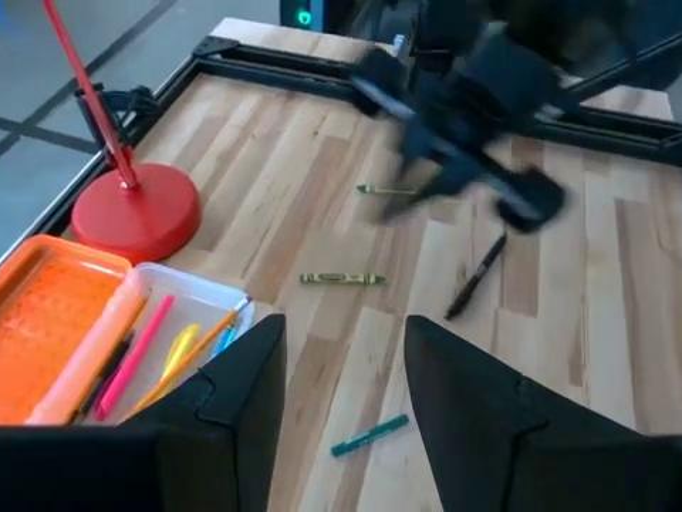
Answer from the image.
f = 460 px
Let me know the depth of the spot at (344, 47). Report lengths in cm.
approx. 79.0 centimeters
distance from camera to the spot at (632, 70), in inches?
approx. 22.9 inches
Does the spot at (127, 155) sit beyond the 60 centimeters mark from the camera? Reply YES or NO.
NO
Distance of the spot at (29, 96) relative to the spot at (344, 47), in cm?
approx. 200.3 centimeters
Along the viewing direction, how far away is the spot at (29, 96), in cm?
approx. 207.3 centimeters
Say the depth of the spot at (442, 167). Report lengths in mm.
approx. 352 millimeters
